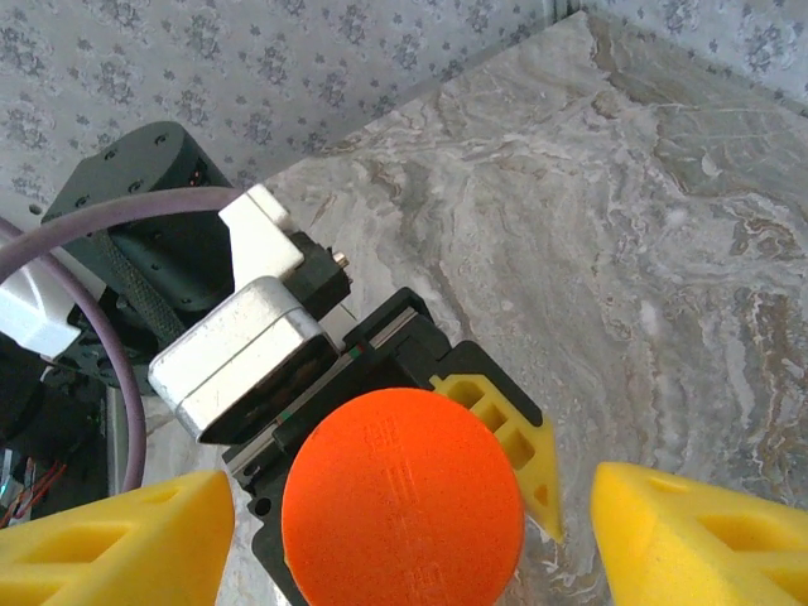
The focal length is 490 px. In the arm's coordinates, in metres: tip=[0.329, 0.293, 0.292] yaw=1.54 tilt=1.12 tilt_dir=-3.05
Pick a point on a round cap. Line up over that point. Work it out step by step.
Round cap: at (402, 511)
Going straight down, the gripper lands at: (414, 493)
Offset right in the picture ≈ -0.002 m
Offset up in the picture ≈ -0.003 m
Picture right, in the arm's axes = (cos(yaw), sin(yaw)) = (cos(1.54), sin(1.54)) = (0.031, 1.000)
Picture up, in the arm's axes = (-sin(yaw), cos(yaw)) = (-1.000, 0.031)
Move = offset right · picture right + offset up · picture up = -0.002 · (0.031, 1.000) + (-0.003) · (-1.000, 0.031) = (0.003, -0.002) m
Goal = tip + move = (0.329, 0.293) + (0.003, -0.002) = (0.332, 0.291) m
Length of the move = √(0.003² + (-0.002)²) = 0.004 m
Lined up already (within 0.02 m)? 0.004 < 0.02, so yes
